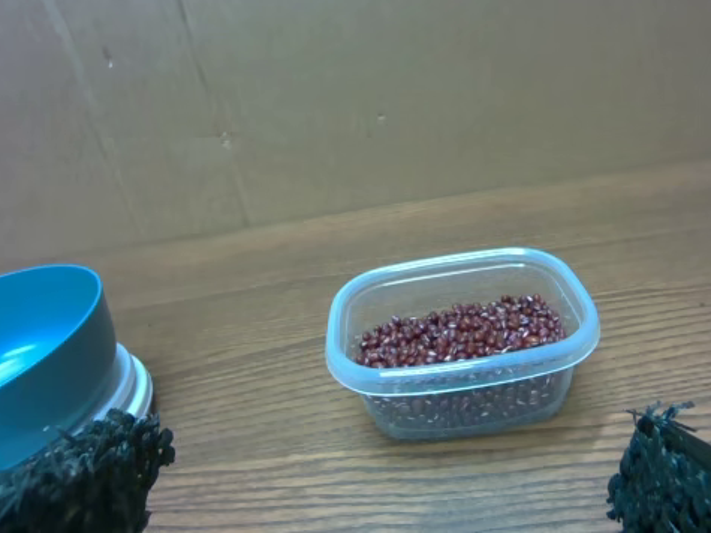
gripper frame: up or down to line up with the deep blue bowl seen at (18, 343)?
down
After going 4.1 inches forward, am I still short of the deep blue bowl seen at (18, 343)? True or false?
true
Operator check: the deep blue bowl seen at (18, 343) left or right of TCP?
left
